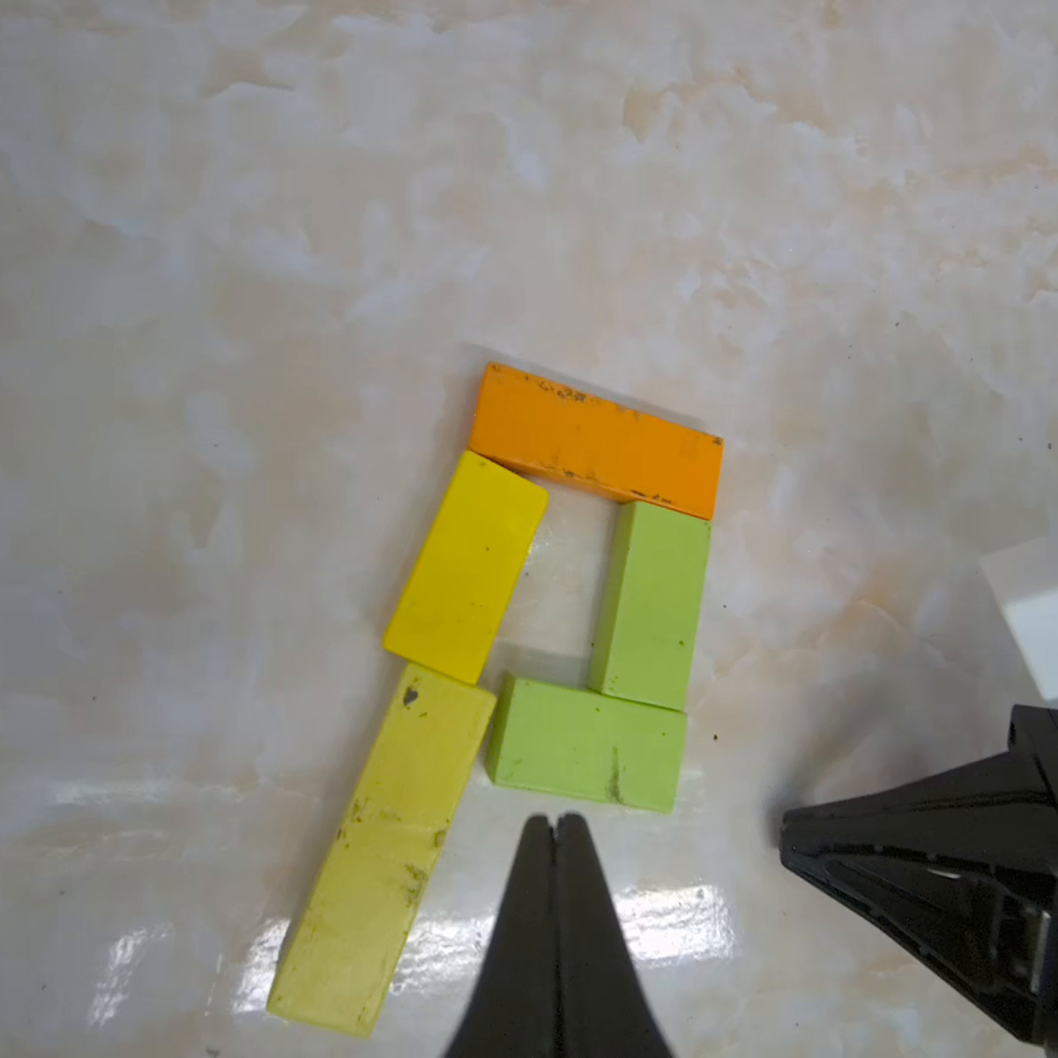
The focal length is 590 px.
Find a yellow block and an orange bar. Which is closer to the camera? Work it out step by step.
Yellow block: pixel (363, 905), depth ≈ 16.1 cm
Orange bar: pixel (551, 431), depth ≈ 19.0 cm
Comparison: 16.1 < 19.0
Closer: yellow block
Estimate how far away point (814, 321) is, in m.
0.243
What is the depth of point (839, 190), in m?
0.254
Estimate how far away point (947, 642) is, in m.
0.247
